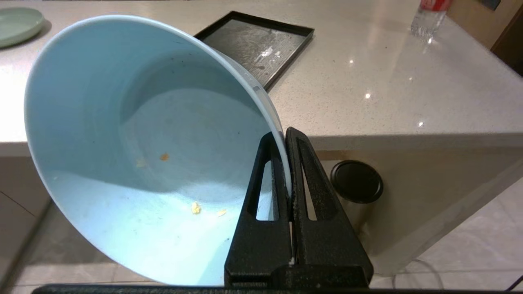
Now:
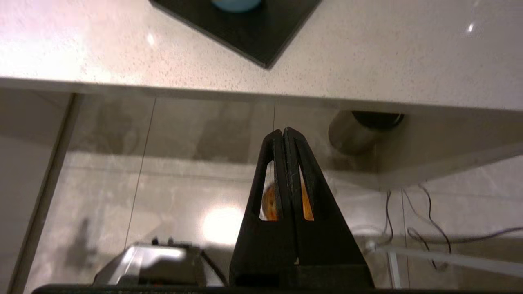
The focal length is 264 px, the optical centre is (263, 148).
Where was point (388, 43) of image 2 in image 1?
[345, 95]
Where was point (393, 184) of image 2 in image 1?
[394, 264]
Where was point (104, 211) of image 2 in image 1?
out of view
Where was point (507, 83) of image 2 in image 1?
[452, 115]
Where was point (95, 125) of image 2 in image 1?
[67, 233]
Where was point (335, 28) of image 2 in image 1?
[299, 88]
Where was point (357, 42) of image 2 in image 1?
[319, 96]
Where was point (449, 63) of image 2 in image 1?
[399, 104]
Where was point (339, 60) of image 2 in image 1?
[306, 108]
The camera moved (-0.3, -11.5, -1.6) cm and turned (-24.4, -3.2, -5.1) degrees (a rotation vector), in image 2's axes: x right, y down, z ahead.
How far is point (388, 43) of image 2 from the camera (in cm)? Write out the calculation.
In image 1: (345, 95)
Lens distortion: small
With the camera's turn undone = (345, 95) rotated by (24.4, 3.2, 5.1) degrees = (391, -34)
Shift in y = -34 - 43 = -77 px
Pixels from centre = -34 - 148 = -182 px
Depth = (focal length · move down - pixels from centre · move ahead) / shift = (264 · (-11.5) - (-182) · (-1.6)) / (-77) = (-3036 - 291.2) / (-77) = -3327.2 / (-77) = 43.2 cm
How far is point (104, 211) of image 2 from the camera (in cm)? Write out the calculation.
In image 1: out of view, so can't triangulate
Depth by eye ≈ 116.2 cm
